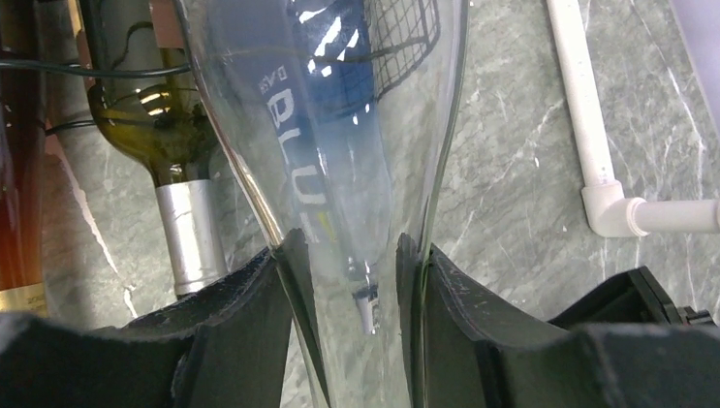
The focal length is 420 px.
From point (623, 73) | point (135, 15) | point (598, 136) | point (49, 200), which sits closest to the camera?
point (135, 15)

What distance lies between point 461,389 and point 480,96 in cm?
32.7

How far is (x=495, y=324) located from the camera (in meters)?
0.073

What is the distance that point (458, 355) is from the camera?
74 millimetres

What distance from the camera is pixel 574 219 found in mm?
383

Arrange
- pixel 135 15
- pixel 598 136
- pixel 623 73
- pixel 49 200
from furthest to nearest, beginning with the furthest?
pixel 623 73, pixel 598 136, pixel 49 200, pixel 135 15

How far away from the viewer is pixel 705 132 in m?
0.454

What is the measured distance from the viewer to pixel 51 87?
0.848 ft

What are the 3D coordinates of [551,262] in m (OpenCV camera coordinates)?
(0.174, 0.052, 0.371)

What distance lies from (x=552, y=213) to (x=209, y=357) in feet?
1.205

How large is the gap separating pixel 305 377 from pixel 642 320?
214 mm

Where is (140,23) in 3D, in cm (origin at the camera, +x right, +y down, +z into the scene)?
(-10.6, -8.8, 20.4)

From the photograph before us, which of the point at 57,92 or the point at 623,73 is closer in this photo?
the point at 57,92

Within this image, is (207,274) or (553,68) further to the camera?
(553,68)

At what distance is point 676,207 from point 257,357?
0.347 meters

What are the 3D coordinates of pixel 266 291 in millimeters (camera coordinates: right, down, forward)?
(-22, 21, 102)

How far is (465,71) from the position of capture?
1.170ft

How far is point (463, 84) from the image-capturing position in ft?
1.165

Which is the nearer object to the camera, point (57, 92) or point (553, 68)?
point (57, 92)

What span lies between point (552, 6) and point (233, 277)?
396 millimetres

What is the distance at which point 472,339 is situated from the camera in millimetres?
64

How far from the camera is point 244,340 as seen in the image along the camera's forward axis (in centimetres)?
8.6

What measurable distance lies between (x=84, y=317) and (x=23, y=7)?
0.174m
